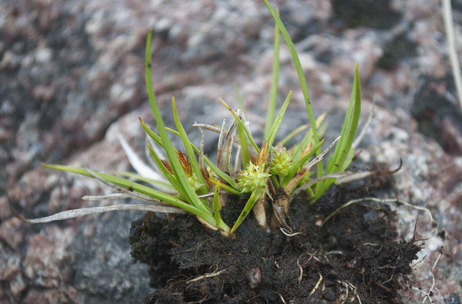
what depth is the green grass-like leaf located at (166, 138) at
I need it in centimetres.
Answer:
roughly 8.2 cm
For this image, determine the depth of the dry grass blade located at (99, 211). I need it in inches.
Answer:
roughly 3.7 in
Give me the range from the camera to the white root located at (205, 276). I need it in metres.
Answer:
roughly 0.093 m
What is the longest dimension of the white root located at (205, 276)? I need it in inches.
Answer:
roughly 0.5 in
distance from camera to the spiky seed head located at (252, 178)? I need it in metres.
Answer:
roughly 0.090 m
